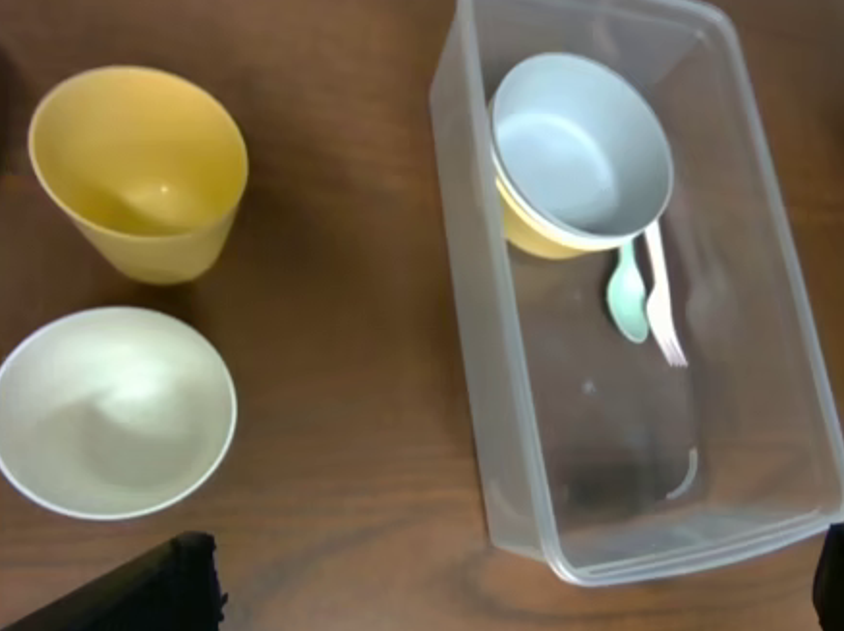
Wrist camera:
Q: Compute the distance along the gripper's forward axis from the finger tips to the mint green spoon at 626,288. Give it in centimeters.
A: 31.8
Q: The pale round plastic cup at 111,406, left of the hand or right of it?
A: left
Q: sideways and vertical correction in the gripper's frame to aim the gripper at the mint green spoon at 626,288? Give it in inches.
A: right 3.2 / down 3.2
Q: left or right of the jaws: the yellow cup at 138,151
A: left
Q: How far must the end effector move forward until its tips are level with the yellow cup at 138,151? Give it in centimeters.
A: 22.9
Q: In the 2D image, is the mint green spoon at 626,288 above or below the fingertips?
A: above
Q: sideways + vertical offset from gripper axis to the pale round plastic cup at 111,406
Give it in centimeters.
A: left 17.9 / down 8.0
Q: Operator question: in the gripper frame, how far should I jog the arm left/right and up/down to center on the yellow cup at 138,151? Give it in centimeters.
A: left 17.2 / up 2.3
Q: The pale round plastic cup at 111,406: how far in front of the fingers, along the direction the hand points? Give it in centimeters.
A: 16.9
